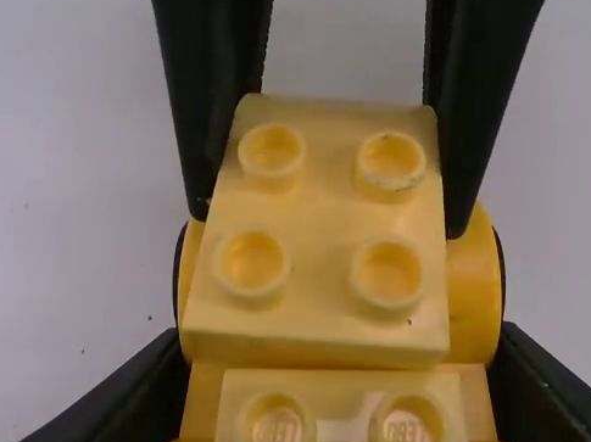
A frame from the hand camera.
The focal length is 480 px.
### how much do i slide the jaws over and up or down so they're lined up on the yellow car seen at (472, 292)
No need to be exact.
2 cm to the right and 2 cm up

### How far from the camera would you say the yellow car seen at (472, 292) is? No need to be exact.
8 cm

